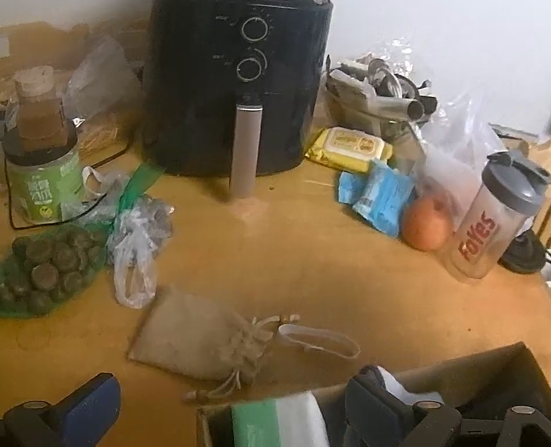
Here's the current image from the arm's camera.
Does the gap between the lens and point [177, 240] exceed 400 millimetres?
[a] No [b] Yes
b
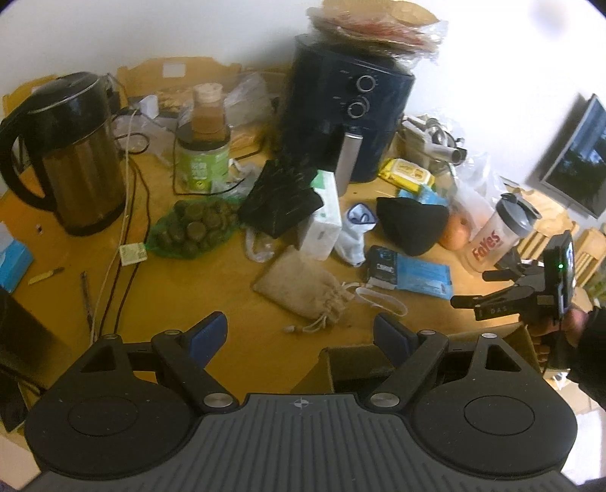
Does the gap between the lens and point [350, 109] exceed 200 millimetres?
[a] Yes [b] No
a
